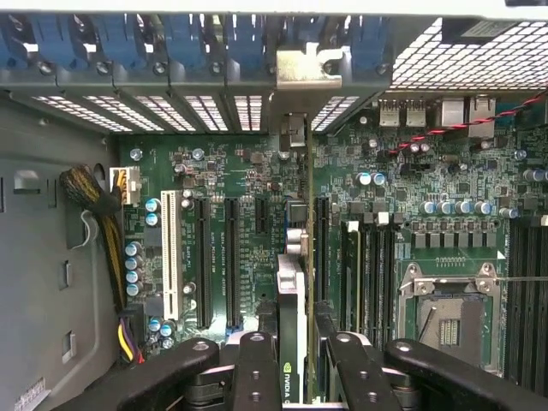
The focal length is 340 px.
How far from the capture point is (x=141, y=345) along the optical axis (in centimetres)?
22.5

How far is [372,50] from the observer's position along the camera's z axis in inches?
4.46

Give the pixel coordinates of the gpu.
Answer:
[291,343]

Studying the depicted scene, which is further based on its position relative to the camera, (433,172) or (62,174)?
(433,172)

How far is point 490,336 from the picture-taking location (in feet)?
0.812

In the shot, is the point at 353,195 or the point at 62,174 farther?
the point at 353,195

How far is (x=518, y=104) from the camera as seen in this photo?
0.733 feet

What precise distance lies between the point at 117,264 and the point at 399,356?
18.7cm

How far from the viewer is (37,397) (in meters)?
0.153

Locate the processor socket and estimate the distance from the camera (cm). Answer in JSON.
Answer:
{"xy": [449, 312], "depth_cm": 24.3}

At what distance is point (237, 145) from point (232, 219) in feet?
0.168

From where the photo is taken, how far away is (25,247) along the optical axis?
14.6 centimetres

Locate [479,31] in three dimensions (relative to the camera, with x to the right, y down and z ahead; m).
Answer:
(0.061, -0.053, 0.099)

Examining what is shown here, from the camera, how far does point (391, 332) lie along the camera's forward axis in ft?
0.794

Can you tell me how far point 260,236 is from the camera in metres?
0.236

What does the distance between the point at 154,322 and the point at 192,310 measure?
26mm

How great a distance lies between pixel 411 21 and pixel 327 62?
3.0 centimetres

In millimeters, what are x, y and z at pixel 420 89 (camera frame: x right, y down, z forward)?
(87, -71, 197)

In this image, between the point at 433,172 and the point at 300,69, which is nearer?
the point at 300,69
